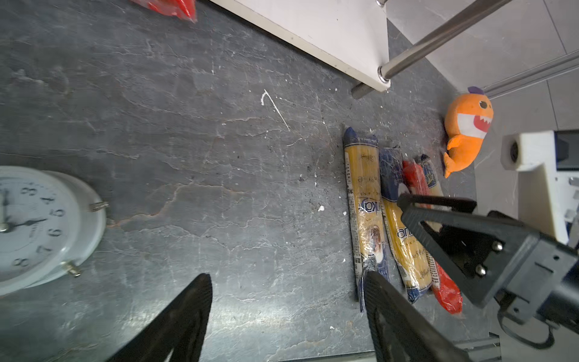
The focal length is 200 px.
(1) In 3D, how far are the fingertips from the white clock? No need to be exact.
Solution: 183 mm.
